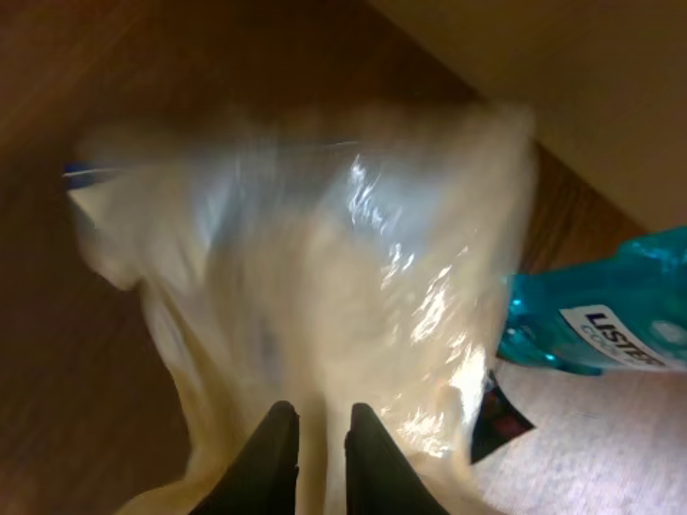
Query: Distance of the surface at (649, 368) from the lens, in cm? Answer in JSON.
Result: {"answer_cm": 18.7}
Query: Not the pixel distance, the real one: how far is the surface at (328, 30) from the surface at (327, 249), in cm? Answer in JSON.
Result: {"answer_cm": 14.0}
Query: What's the distance from my viewpoint to the surface at (327, 249), in cm? Answer in JSON.
Result: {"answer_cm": 23.7}
Query: What's nearer the camera in this picture, the surface at (527, 293) or the surface at (328, 30)? Answer in JSON.
Result: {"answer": "surface at (527, 293)"}
Query: What's the spatial distance between the surface at (649, 368) and the surface at (285, 276), in cm? Answer in JSON.
Result: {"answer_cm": 15.7}
